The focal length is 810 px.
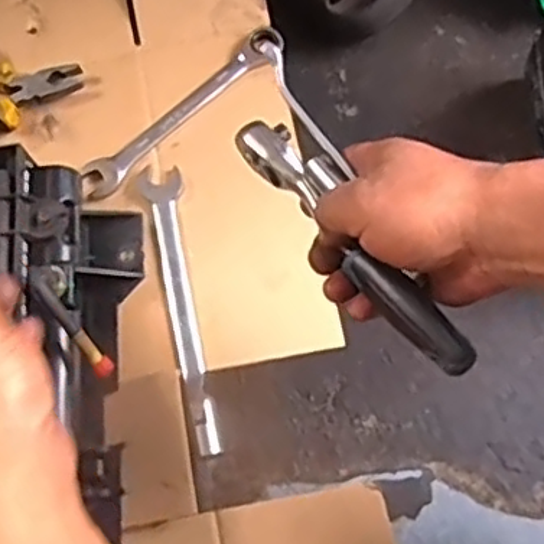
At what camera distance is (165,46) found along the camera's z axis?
2.345 feet

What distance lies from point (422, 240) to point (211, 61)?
0.38 metres

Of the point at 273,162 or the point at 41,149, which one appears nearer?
the point at 273,162

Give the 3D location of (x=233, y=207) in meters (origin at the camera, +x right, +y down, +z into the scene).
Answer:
(-0.032, -0.053, 0.659)

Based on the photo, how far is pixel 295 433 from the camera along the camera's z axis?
0.69 meters

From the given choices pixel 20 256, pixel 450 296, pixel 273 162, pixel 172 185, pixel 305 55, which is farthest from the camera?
pixel 305 55

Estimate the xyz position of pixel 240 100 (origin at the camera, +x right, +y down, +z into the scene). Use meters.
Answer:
(-0.027, -0.146, 0.682)

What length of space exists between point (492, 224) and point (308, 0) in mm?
473

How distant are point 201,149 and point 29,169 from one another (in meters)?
0.14

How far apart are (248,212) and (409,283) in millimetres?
247

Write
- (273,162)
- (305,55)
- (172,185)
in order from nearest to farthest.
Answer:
(273,162) → (172,185) → (305,55)

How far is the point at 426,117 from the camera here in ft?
2.52

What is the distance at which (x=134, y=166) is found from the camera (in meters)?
0.67

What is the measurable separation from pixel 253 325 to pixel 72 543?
1.056 ft

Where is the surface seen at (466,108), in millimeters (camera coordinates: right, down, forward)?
(183, -154, 766)

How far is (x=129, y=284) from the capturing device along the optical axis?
2.057 ft

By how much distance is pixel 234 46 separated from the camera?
713 mm

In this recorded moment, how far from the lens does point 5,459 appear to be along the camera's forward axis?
0.33 metres

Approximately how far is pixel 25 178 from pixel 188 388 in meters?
0.21

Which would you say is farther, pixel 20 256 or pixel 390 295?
pixel 20 256

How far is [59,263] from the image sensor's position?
0.60 metres

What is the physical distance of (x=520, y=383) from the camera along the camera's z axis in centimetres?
68.3
